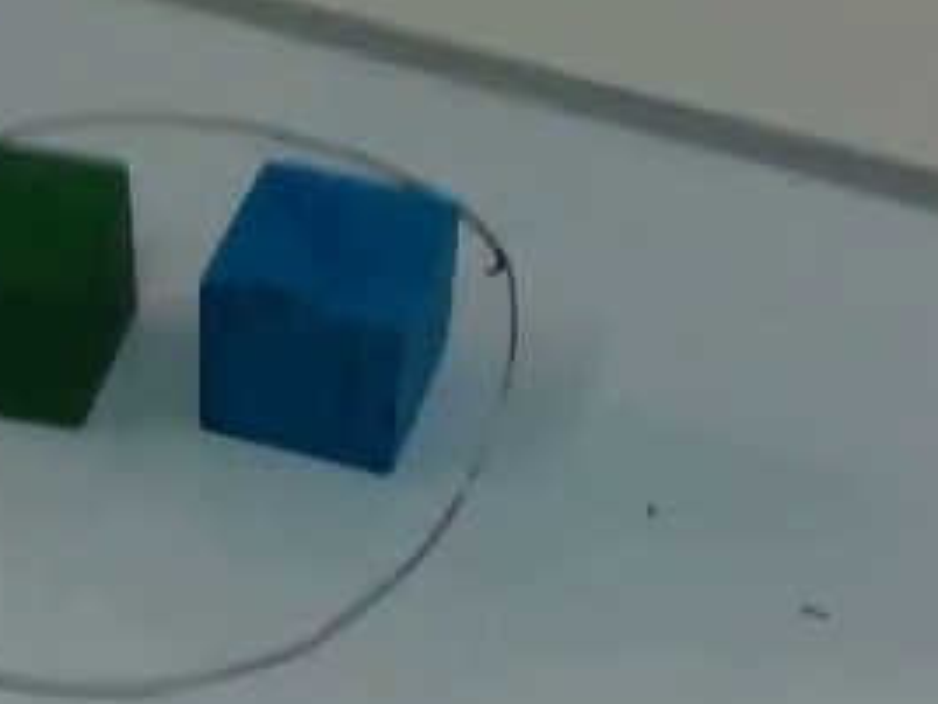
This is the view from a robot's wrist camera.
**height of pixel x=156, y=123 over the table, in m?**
0.000 m

